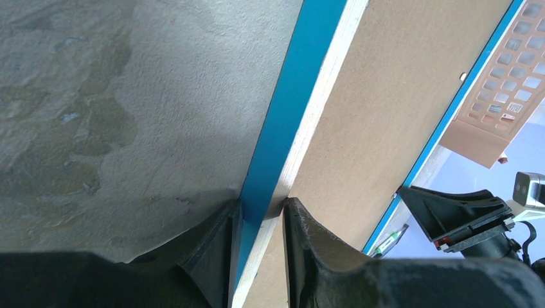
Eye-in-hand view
From where this photo was taken, how far away is the brown hardboard backing?

Around 20.2 centimeters.

How far left or right of the fingertips is the brown hardboard backing?

About 11.5 centimeters right.

